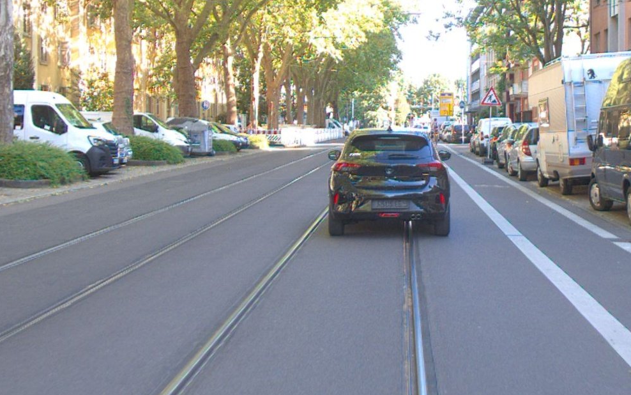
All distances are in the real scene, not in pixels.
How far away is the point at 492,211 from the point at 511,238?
4309 millimetres

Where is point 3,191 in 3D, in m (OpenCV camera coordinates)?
(-7.27, -0.17, 25.16)

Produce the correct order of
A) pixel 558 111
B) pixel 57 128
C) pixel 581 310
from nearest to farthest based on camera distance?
pixel 581 310
pixel 558 111
pixel 57 128

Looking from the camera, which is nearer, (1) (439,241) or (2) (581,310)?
(2) (581,310)

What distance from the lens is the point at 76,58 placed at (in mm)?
72397

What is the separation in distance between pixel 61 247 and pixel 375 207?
13.2 ft

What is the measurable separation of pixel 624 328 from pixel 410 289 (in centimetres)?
234

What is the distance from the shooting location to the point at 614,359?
6.75m

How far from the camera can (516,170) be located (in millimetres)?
31675

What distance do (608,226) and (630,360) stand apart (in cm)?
966

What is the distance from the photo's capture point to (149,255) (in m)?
12.6

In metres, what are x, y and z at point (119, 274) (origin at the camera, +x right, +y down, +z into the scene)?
(-2.04, 0.76, 11.19)

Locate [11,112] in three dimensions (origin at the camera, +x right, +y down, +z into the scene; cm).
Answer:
(-785, -213, 2774)

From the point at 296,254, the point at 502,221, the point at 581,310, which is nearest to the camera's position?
the point at 581,310

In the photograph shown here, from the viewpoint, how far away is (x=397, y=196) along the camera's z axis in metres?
13.4

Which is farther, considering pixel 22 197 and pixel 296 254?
pixel 22 197

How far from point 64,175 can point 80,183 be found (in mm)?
1230

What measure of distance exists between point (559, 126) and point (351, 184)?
10621 mm

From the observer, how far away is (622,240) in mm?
14015

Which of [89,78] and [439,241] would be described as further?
[89,78]

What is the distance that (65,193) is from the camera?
25678 millimetres

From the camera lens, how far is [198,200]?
21415 millimetres

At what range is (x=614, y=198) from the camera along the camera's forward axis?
61.9ft
